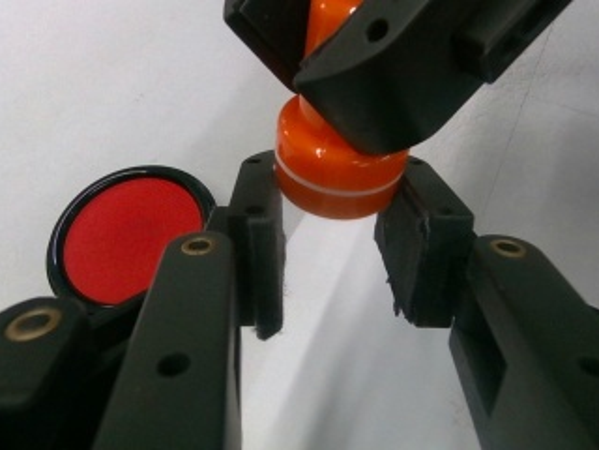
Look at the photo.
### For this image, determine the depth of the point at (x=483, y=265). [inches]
3.0 inches.

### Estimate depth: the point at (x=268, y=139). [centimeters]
19.3 centimeters.

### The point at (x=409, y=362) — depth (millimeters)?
141 millimeters.

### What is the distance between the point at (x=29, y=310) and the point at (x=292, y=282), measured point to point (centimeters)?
10.4 centimeters.

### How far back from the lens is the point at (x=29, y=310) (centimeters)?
6.2 centimeters.

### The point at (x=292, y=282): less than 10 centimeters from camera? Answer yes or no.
No.

